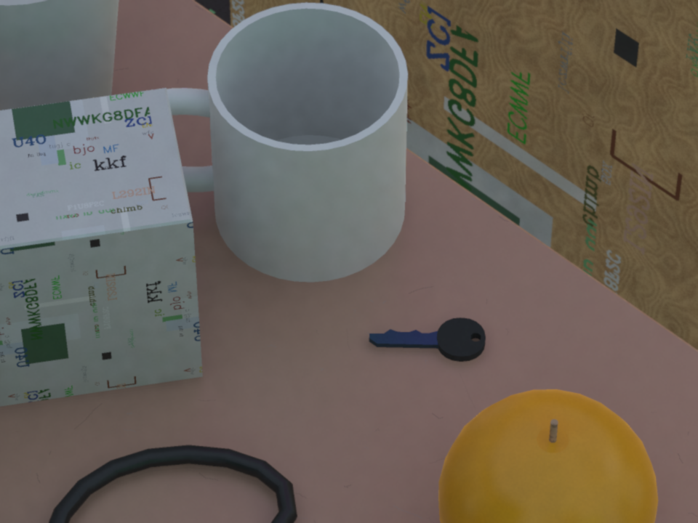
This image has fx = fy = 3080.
<question>Do you think the surface at (246,159) or the surface at (630,204) is closer to the camera?
a) the surface at (246,159)
b) the surface at (630,204)</question>
<answer>a</answer>
<question>Depth to the surface at (380,451), please.
a) 175 centimetres
b) 112 centimetres</question>
<answer>b</answer>
<question>What's the length of the vector from the key at pixel (443,339) to the mug at pixel (304,101)?
a) 2 centimetres
b) 12 centimetres
c) 4 centimetres
d) 7 centimetres</question>
<answer>b</answer>
<question>What depth does the camera see the key at pixel (443,339) at?
a) 115 centimetres
b) 201 centimetres
c) 66 centimetres
d) 37 centimetres</question>
<answer>a</answer>
